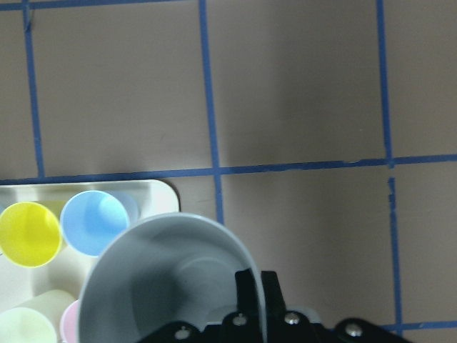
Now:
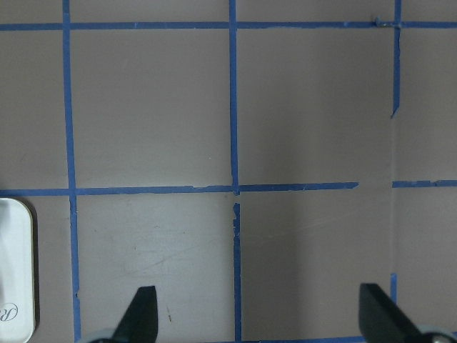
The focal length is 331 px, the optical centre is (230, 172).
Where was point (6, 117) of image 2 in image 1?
[146, 95]
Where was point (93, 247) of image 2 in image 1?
[239, 229]
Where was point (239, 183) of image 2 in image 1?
[393, 155]
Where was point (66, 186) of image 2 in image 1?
[210, 166]
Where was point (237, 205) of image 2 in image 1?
[392, 179]
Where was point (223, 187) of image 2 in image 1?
[376, 160]
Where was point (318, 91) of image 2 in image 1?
out of view
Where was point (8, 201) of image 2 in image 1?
[150, 182]
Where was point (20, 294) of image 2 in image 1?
hidden
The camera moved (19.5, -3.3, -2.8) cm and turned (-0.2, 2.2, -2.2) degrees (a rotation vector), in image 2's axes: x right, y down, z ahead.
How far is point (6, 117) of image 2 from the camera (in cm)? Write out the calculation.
Match in image 1: (146, 95)
Lens distortion: small
Corrected for the turn = (146, 95) rotated by (0.2, -2.2, 2.2) degrees = (135, 90)
Parallax in x = 135 - 6 = 129 px
Pixels from centre = 135 - 230 = -95 px
Depth = (focal length * move right - pixels from centre * move ahead) / parallax = (331 * 19.5 - (-95) * (-2.8)) / 129 = (6454.5 - 266) / 129 = 6188.5 / 129 = 48.0 cm
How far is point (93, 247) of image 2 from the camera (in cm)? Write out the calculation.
Match in image 1: (239, 229)
Lens distortion: small
Corrected for the turn = (239, 229) rotated by (0.2, -2.2, 2.2) degrees = (224, 228)
Parallax in x = 224 - 93 = 131 px
Pixels from centre = 224 - 230 = -6 px
Depth = (focal length * move right - pixels from centre * move ahead) / parallax = (331 * 19.5 - (-6) * (-2.8)) / 131 = (6454.5 - 16.8) / 131 = 6437.7 / 131 = 49.1 cm
